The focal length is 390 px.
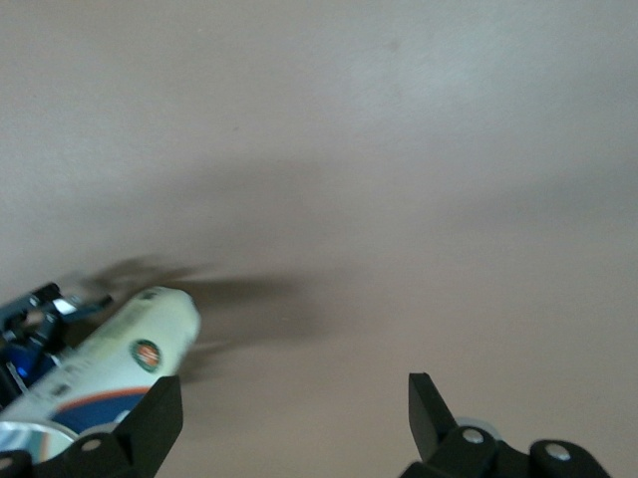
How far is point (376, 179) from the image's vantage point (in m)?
0.369

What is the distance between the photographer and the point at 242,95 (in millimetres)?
346

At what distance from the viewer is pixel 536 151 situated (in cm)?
36.3

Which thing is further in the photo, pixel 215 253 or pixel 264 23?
pixel 215 253

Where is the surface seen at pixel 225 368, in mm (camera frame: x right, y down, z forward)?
(-106, 142, 427)

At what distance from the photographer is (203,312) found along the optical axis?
16.00 inches

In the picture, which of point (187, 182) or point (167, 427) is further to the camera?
point (187, 182)

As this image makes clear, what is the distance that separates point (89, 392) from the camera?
0.240 meters

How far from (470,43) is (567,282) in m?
0.260

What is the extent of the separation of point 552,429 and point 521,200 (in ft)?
0.939

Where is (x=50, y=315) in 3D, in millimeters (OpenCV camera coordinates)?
(-231, 64, 325)

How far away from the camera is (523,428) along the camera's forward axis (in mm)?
453

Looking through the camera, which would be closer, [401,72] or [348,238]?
[401,72]

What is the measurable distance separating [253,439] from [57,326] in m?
0.253

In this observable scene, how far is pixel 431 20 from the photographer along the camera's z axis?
330 millimetres

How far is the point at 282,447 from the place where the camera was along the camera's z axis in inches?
18.02

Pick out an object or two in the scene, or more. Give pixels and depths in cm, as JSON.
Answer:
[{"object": "can", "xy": [120, 350], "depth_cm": 28.4}]

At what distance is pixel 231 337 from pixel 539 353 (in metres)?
0.339
